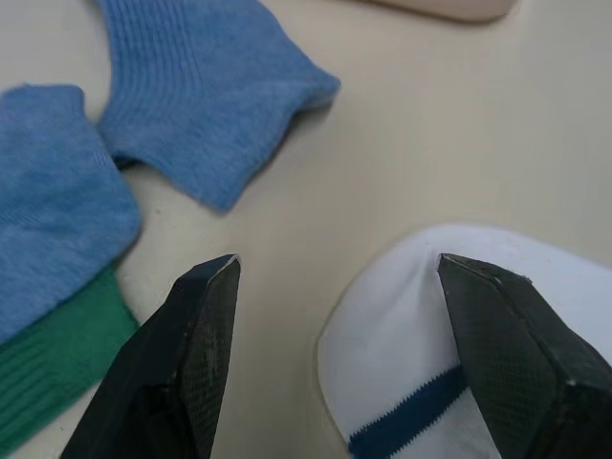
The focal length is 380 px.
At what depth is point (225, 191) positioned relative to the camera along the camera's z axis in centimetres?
12.3

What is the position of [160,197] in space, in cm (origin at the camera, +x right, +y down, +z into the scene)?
(-5.1, -1.1, 13.0)

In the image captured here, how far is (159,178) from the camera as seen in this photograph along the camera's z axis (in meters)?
0.133

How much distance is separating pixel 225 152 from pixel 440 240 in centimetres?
7.6

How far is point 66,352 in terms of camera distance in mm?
99

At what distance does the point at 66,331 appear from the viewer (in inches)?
3.97

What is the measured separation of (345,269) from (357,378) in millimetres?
31

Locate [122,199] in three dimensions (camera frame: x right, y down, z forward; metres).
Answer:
(-0.057, -0.009, 0.116)

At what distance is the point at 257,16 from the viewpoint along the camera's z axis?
0.525ft

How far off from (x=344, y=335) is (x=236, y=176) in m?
0.061

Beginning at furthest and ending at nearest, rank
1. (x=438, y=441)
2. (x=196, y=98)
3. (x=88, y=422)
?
(x=196, y=98), (x=438, y=441), (x=88, y=422)

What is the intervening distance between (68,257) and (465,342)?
4.21 inches

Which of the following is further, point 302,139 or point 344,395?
point 302,139

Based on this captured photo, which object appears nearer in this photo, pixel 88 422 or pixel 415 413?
pixel 88 422

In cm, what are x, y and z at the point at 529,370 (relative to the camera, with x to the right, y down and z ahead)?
(3.7, 2.3, 6.1)

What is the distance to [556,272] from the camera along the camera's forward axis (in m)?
0.111

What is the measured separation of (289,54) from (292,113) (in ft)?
0.133

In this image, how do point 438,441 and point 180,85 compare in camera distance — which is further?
point 180,85

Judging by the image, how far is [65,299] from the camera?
0.103m

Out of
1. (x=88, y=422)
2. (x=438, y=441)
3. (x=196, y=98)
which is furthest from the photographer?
(x=196, y=98)

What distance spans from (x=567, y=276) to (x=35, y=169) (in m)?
0.162

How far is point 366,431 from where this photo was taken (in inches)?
3.63

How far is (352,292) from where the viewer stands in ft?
0.359
